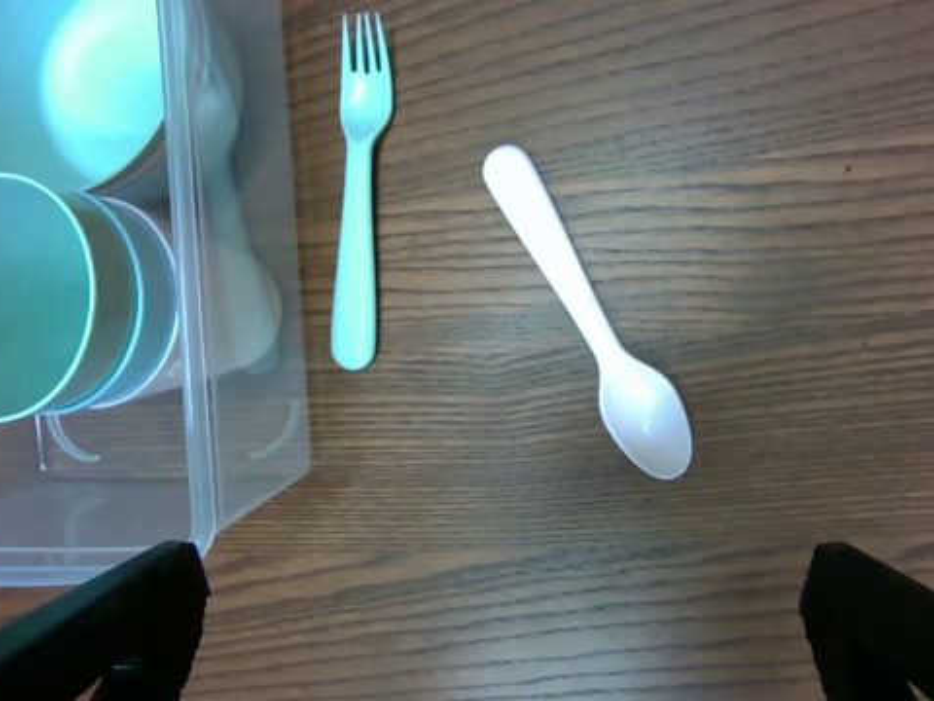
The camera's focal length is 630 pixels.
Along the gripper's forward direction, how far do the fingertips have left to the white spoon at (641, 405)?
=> 0.161 metres
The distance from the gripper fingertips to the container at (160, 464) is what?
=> 0.289 metres
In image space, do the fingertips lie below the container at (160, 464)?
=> yes
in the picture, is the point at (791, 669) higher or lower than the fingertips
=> lower
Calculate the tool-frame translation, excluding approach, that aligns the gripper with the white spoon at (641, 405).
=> 0.061 metres right, then 0.061 metres down
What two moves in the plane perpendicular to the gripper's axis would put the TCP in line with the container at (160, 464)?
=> 0.174 metres left, then 0.119 metres down
